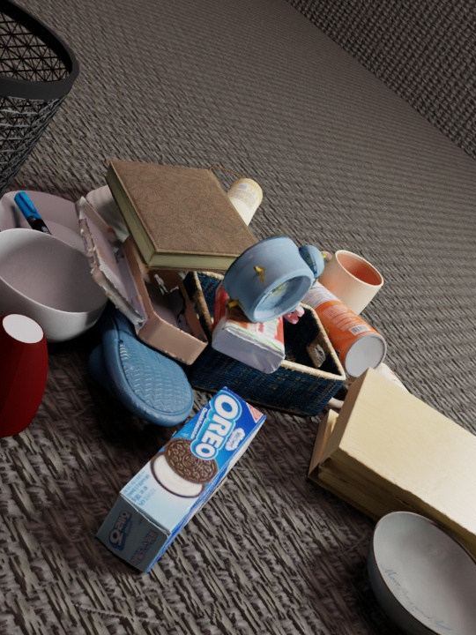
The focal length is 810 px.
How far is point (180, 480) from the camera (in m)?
0.716
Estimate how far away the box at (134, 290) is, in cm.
88.1
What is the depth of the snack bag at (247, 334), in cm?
88.1
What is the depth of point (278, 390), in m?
0.930
